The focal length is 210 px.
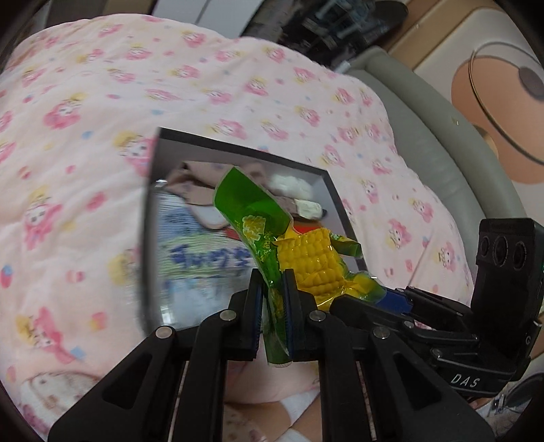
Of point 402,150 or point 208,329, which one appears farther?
point 402,150

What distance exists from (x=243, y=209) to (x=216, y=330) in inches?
2.92

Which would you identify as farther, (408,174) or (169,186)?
(408,174)

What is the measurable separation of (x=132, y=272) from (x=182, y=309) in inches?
3.27

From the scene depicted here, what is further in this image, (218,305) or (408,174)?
(408,174)

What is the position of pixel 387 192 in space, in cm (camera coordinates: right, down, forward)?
(36.1, -9.0, 56.8)

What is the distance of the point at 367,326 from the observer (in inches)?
3.55

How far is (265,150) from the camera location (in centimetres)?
47.3

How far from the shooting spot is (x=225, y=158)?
0.287 metres

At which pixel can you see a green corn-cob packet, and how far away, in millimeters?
[306,258], 125 millimeters

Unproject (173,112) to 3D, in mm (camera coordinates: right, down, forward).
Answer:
(-195, -220, 348)

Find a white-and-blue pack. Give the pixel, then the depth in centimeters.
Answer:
(203, 251), 24.6 centimeters

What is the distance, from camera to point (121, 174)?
0.253 m

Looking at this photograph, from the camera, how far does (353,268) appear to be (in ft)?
0.993

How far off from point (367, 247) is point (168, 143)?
45.0 centimetres

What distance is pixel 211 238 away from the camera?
0.259 metres

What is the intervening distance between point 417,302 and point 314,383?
216 millimetres

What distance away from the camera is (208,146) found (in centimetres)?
26.2

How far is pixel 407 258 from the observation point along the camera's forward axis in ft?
1.440
